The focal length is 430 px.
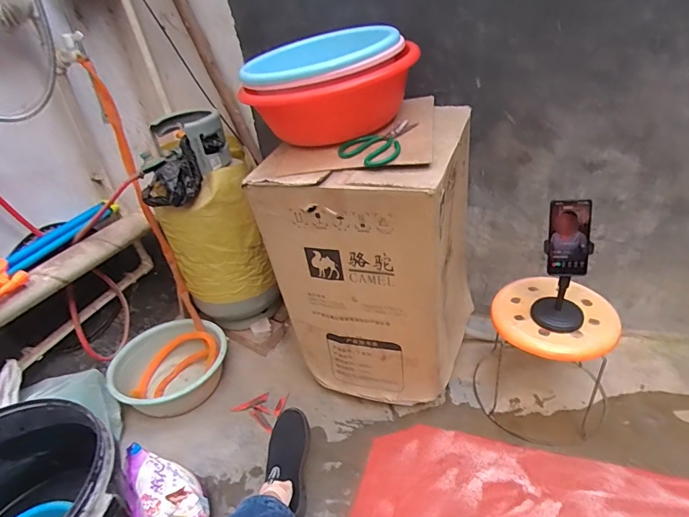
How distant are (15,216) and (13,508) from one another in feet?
2.393

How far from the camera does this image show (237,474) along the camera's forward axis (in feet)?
3.503

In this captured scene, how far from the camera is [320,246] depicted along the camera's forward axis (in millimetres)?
939

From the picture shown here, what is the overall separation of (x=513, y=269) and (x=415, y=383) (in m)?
0.487

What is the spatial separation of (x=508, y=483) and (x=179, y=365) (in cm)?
98.8

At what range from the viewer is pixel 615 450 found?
3.380 ft

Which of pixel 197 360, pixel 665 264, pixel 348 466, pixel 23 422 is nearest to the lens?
pixel 23 422

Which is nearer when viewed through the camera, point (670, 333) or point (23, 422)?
point (23, 422)

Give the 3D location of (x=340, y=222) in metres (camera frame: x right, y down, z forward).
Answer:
(-0.008, -0.073, 0.869)

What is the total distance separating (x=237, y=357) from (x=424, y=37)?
3.538 ft

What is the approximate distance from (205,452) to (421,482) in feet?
1.867

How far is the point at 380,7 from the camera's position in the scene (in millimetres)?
1092

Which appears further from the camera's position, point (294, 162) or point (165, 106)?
point (165, 106)

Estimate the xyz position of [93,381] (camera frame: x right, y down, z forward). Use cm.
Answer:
(-65.5, 32.1, 111.7)

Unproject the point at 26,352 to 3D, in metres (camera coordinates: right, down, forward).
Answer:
(-0.790, 0.233, 1.063)

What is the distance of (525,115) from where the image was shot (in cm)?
107.5

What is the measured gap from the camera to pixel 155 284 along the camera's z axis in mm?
1486

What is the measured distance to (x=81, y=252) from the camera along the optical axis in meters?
1.116

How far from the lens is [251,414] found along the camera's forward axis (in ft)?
4.050

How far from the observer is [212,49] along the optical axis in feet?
4.216

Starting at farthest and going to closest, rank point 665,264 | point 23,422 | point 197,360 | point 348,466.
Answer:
1. point 197,360
2. point 665,264
3. point 348,466
4. point 23,422

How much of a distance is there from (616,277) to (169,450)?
4.375ft

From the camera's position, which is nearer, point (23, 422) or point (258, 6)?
point (23, 422)
